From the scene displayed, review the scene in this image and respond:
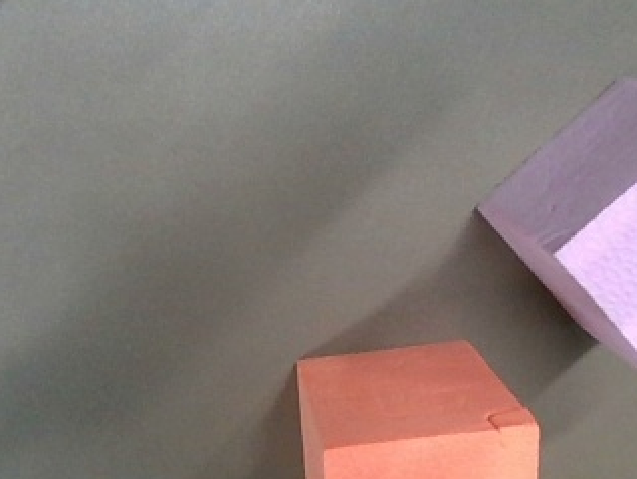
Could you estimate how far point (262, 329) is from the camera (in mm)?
254

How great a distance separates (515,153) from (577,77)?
3.0 cm

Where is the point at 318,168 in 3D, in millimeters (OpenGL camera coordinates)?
(0, 22, -243)

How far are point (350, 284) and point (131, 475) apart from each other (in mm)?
100

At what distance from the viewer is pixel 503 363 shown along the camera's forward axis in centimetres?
27.0

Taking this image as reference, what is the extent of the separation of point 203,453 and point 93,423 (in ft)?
0.128

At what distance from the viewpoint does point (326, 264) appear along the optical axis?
0.826 feet

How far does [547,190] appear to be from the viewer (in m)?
0.226

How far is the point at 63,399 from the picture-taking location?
251 millimetres

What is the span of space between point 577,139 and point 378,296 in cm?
7.8

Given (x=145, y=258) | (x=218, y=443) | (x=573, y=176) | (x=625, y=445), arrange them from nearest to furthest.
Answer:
(x=573, y=176) → (x=145, y=258) → (x=218, y=443) → (x=625, y=445)

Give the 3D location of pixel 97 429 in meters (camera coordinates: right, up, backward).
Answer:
(-0.074, -0.064, -0.255)

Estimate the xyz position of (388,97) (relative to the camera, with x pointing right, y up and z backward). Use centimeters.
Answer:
(2.1, 4.3, -24.1)

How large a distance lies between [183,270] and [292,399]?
58mm

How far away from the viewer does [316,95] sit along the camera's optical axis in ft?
0.779

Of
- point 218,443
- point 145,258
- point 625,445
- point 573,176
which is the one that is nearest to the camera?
point 573,176

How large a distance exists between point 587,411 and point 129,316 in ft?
0.540

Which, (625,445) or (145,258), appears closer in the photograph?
(145,258)

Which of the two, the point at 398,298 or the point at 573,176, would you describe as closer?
the point at 573,176

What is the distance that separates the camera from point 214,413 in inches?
10.22

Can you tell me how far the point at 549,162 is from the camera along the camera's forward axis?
24.0 cm

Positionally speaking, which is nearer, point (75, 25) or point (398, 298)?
point (75, 25)

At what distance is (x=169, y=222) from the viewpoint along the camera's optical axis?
0.241 metres
